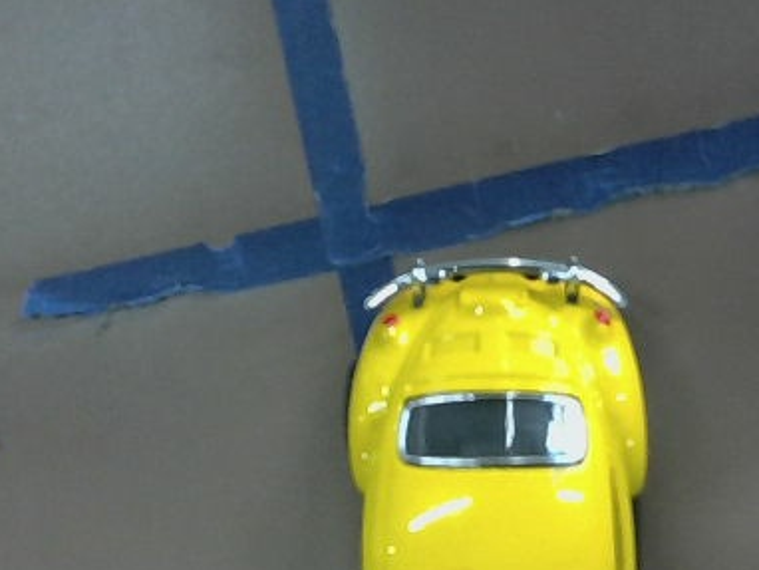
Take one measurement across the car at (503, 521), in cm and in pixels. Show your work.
Real size ≈ 3.9 cm
Endpoints: (365, 523), (633, 520)
Size in pixels = √((633 - 365)² + (523 - 520)²) = 268 px
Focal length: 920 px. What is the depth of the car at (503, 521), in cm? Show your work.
Distance = focal length · real size / size in pixels = 920 · 3.9 / 268 = 13.4 cm
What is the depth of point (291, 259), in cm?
16.6
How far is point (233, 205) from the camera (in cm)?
16.7
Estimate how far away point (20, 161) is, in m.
0.17
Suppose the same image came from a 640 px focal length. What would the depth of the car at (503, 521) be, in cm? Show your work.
Distance = focal length · real size / size in pixels = 640 · 3.9 / 268 = 9.3 cm
